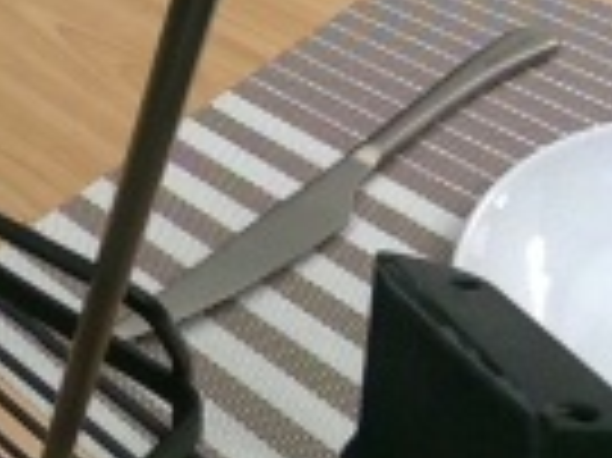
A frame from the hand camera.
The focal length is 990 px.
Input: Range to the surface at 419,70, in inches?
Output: 15.8 in
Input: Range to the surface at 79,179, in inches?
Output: 13.4 in
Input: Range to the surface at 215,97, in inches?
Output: 14.9 in
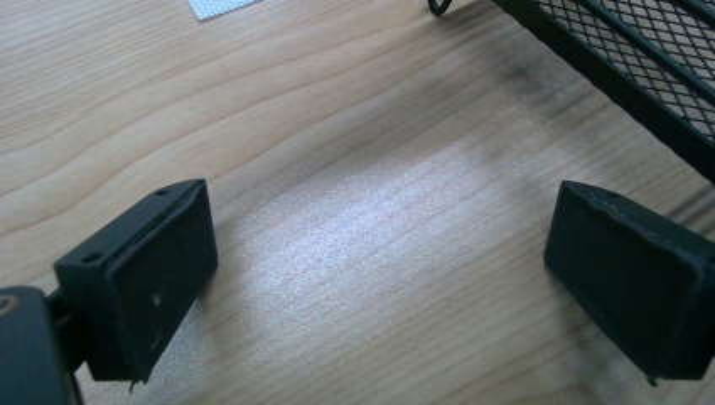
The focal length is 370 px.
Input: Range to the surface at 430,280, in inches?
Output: 5.0 in
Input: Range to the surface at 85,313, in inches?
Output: 2.5 in
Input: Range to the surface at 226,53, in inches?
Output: 6.4 in
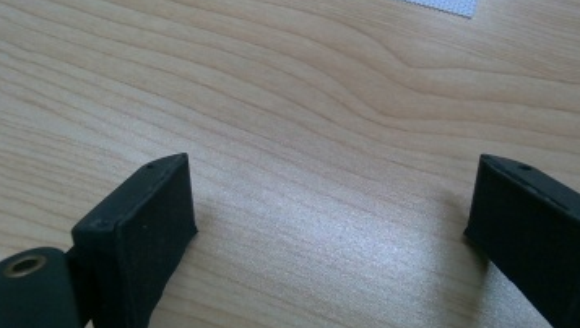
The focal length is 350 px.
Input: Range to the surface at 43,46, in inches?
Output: 5.3 in
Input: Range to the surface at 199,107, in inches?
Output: 4.7 in
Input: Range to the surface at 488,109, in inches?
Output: 4.6 in
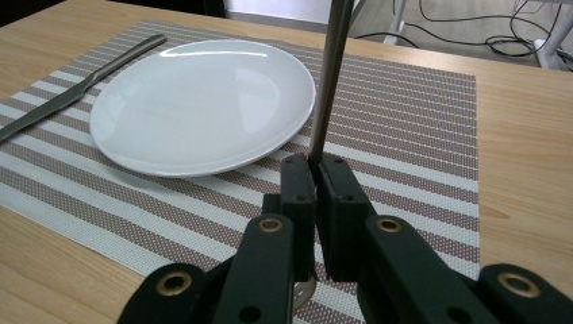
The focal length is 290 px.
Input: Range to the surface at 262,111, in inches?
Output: 10.5 in
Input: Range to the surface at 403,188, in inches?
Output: 8.2 in
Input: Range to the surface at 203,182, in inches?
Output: 8.6 in
